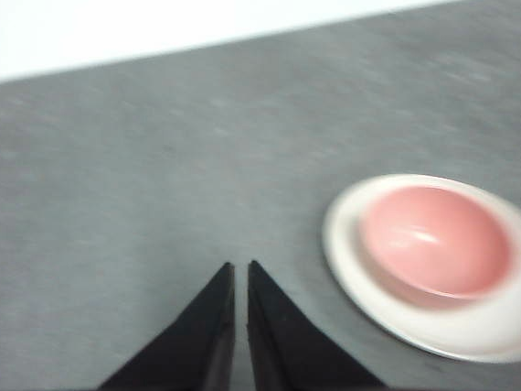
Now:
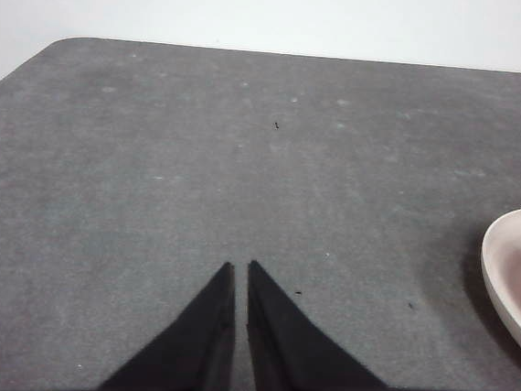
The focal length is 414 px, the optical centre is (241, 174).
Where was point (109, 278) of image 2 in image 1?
[71, 349]
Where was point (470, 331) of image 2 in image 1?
[326, 297]
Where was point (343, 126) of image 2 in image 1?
[222, 132]
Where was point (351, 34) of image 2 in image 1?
[212, 22]
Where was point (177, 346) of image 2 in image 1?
on the gripper
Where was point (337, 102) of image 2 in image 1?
[214, 103]
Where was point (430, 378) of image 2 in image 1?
hidden
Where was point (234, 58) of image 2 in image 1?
[112, 74]
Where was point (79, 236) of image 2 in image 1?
[35, 321]
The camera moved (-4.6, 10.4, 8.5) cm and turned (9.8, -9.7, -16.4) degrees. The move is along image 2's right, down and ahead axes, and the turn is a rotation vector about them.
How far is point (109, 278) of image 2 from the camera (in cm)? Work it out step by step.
Same point in image 1: (71, 349)
Lens distortion: small
With the camera's turn undone = (71, 349) rotated by (-9.8, 9.7, 16.4) degrees = (86, 376)
Disparity in y = 376 - 278 = 98 px
Pixels from centre = 376 - 174 = 202 px
Depth = (focal length * move down - pixels from centre * move ahead) / disparity = (414 * 10.4 - 202 * 8.5) / 98 = (4305.6 - 1717) / 98 = 2588.6 / 98 = 26.4 cm
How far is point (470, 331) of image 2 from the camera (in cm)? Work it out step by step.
Same point in image 1: (326, 297)
Lens distortion: small
With the camera's turn undone = (326, 297) rotated by (-9.8, 9.7, 16.4) degrees = (356, 419)
Disparity in x = 356 - 470 = -114 px
Pixels from centre = 356 - 241 = 115 px
Depth = (focal length * move right - pixels from centre * move ahead) / disparity = (414 * (-4.6) - 115 * 8.5) / (-114) = (-1904.4 - 977.5) / (-114) = -2881.9 / (-114) = 25.3 cm
